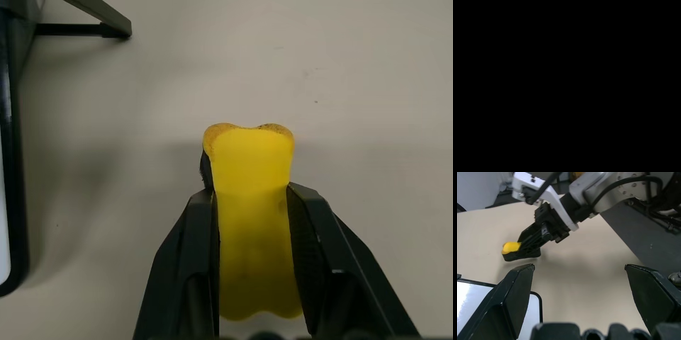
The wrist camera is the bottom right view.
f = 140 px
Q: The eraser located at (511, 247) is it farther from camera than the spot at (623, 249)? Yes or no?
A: No
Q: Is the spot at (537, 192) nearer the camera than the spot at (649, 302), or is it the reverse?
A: The spot at (649, 302)
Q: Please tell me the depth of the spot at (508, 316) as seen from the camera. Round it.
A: 6 centimetres
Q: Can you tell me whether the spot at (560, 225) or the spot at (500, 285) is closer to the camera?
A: The spot at (500, 285)
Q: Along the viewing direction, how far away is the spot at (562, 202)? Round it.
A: 21 centimetres
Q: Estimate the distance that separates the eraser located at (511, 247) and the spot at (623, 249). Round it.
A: 23 centimetres
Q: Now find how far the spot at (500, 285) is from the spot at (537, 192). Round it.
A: 15 centimetres
